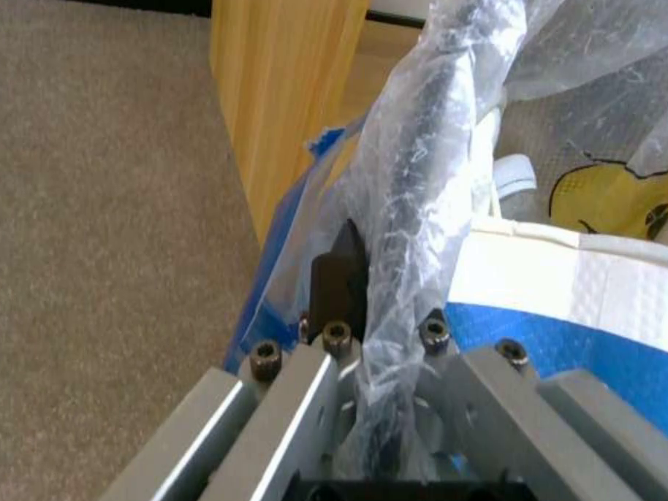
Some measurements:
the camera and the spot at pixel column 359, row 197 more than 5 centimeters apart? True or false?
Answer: True.
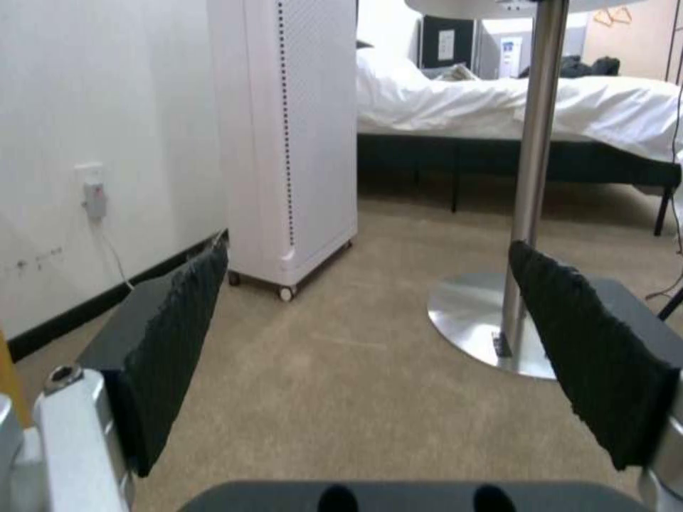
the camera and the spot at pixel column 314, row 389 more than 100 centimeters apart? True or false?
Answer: False.
